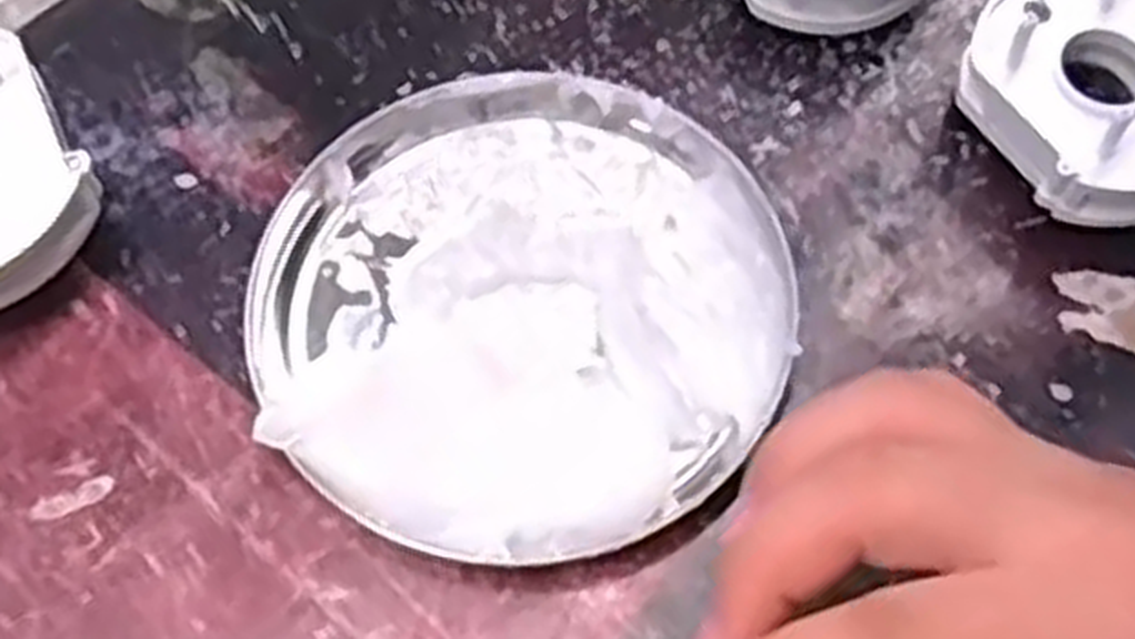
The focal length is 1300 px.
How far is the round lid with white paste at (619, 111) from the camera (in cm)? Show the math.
Endpoints: (242, 318), (800, 318)
Physical span ≈ 13.5 cm
Apparent span = 800 - 242 = 558 px
Distance = focal length × physical span / apparent span = 1300 × 13.5 / 558 = 31.5 cm
